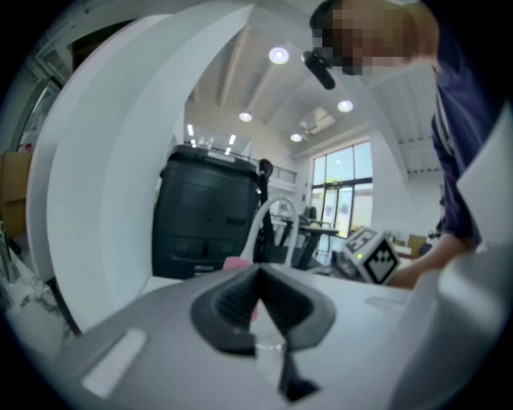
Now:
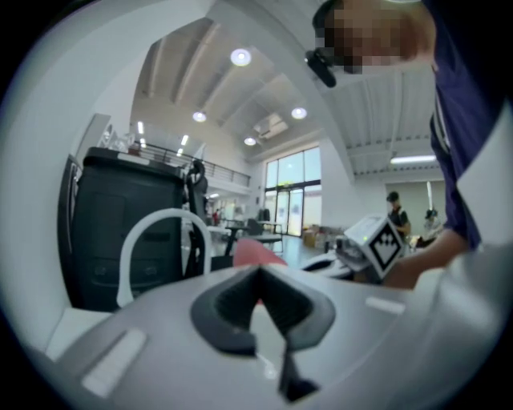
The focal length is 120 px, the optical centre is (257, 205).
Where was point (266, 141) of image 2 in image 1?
[312, 136]
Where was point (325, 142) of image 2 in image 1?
[375, 136]
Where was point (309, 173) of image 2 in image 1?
[360, 170]
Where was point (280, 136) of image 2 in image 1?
[327, 131]
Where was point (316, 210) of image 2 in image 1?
[366, 210]
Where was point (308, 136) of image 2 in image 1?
[356, 130]
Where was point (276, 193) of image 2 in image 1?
[324, 191]
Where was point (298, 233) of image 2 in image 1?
[345, 235]
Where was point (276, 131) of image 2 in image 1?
[323, 126]
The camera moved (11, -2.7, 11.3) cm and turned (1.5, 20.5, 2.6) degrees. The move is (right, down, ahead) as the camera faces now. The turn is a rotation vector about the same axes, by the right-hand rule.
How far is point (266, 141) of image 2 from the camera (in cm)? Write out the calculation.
Same point in image 1: (312, 136)
Lens distortion: too large to triangulate
Depth by eye ~ 579.8 cm
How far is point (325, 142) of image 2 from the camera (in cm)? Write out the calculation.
Same point in image 1: (375, 136)
Lens distortion: too large to triangulate
Depth by eye ~ 417.7 cm
